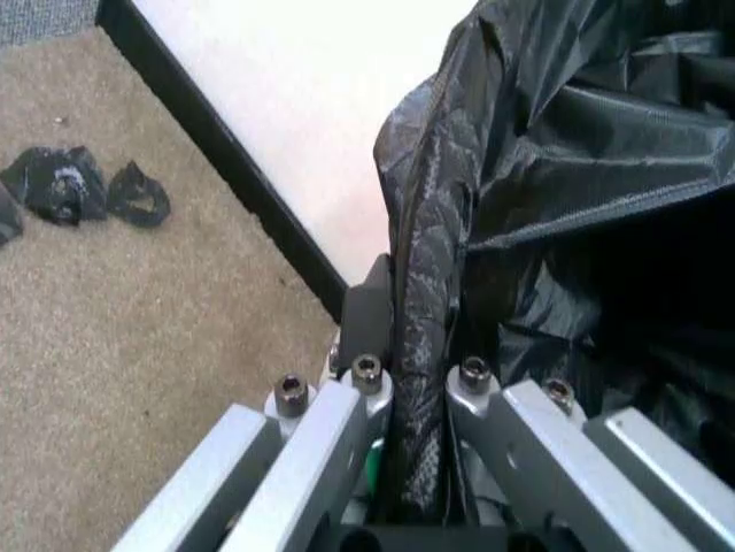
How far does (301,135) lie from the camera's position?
0.47m

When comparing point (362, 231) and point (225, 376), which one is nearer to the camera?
point (225, 376)

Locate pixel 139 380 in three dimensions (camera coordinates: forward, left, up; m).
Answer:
(0.361, 0.221, -0.074)

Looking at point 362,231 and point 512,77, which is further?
point 362,231

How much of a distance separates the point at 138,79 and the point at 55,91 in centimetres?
9.9

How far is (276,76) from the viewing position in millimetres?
445

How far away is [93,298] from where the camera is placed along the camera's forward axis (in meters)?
0.36

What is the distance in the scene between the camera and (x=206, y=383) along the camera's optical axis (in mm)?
403

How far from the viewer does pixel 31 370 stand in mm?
309

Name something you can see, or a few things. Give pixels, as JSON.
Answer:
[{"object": "bag", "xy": [423, 286]}]

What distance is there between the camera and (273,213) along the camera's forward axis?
0.52 metres

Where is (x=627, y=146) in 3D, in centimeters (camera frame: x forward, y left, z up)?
(12.7, -9.0, 3.4)

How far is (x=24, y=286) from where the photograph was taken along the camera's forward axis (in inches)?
12.84

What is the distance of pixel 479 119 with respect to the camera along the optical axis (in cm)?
10.5

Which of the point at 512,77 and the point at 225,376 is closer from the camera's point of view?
the point at 512,77

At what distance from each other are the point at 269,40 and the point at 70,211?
24.8 centimetres

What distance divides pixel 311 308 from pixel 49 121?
33.9 centimetres

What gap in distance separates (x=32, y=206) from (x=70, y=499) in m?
0.21
